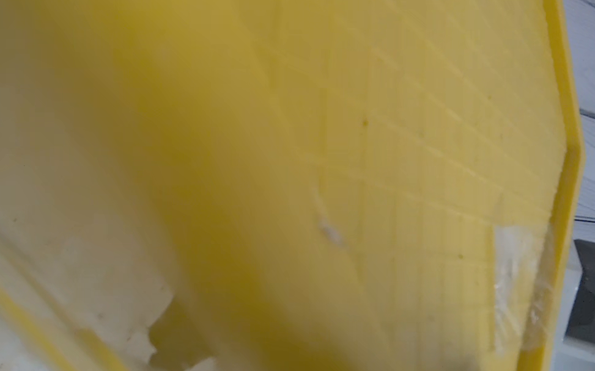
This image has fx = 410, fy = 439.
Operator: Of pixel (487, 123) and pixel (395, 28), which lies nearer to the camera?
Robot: Pixel (395, 28), it seems.
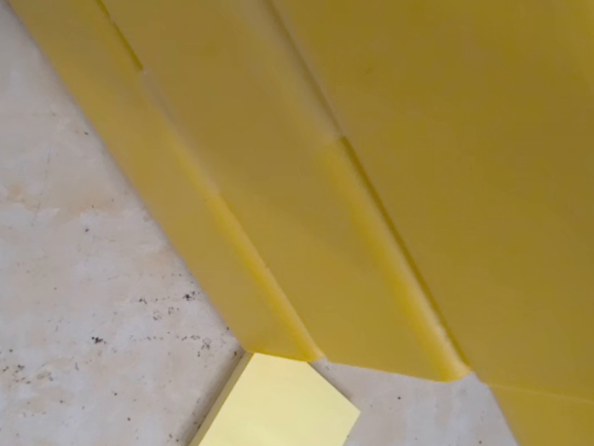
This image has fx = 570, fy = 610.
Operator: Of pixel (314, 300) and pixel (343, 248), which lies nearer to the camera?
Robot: Pixel (343, 248), it seems.
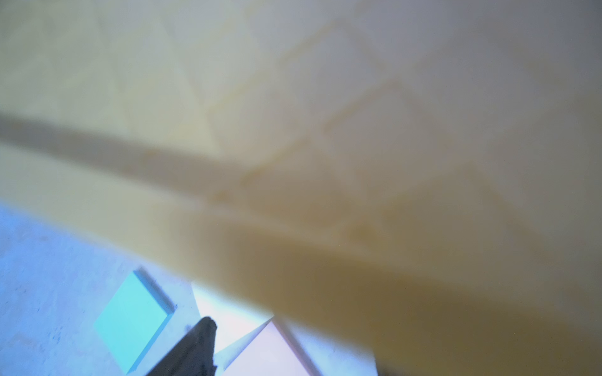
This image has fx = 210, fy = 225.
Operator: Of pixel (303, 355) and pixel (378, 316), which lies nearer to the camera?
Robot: Pixel (378, 316), it seems.
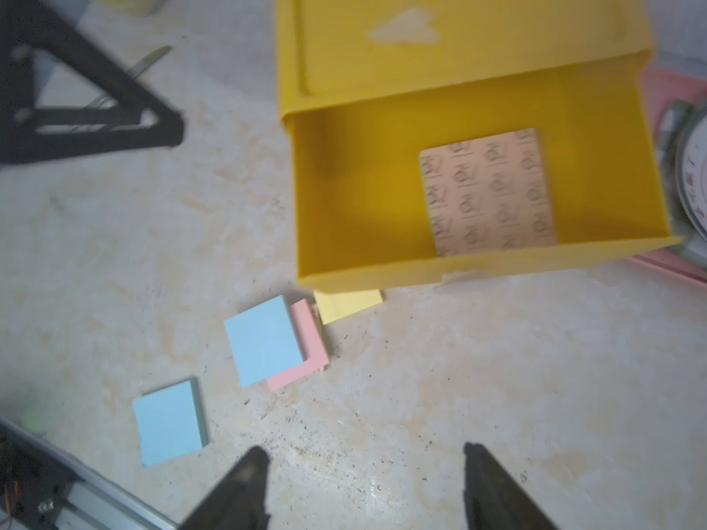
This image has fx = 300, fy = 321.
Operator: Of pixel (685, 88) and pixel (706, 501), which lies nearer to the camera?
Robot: Pixel (706, 501), it seems.
